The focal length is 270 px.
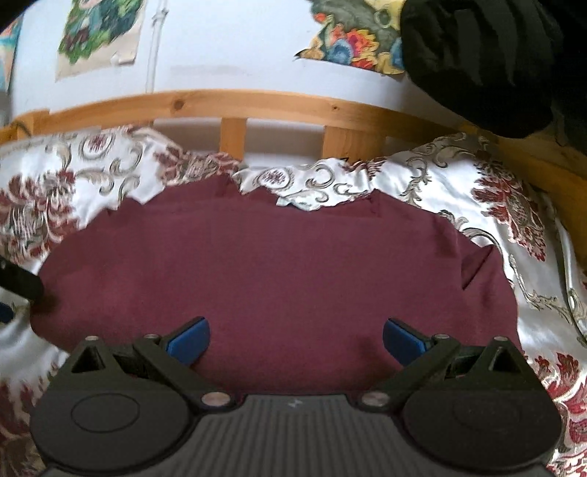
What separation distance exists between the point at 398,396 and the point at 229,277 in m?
0.198

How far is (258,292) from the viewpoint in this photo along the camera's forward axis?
0.744ft

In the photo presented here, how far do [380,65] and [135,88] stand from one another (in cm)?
53.3

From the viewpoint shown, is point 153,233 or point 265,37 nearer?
point 153,233

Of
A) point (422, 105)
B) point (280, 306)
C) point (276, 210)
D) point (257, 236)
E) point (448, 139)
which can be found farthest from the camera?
point (422, 105)

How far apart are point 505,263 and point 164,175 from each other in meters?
0.501

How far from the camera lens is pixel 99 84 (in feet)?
1.313

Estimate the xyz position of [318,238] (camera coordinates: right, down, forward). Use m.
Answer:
(0.022, -0.017, 0.278)

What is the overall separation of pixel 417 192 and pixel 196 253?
29.9 centimetres

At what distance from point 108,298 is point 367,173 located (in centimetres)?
38.6

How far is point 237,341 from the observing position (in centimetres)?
19.0

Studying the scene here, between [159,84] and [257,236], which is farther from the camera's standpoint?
[159,84]

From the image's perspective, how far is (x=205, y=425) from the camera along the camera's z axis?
4.6cm

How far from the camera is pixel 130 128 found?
0.404 m

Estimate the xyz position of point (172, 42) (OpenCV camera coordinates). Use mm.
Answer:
(-262, -450, 394)

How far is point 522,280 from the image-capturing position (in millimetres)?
225

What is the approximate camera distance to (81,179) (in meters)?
0.315

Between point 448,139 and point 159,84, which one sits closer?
point 448,139

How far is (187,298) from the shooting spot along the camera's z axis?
213mm

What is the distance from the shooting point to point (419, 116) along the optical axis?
1.692 ft

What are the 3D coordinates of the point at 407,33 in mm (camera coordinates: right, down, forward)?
(146, -292, 246)

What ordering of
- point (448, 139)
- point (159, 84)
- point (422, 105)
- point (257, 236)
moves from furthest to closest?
point (422, 105)
point (159, 84)
point (448, 139)
point (257, 236)

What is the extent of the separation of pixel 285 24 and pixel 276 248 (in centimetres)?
48.9
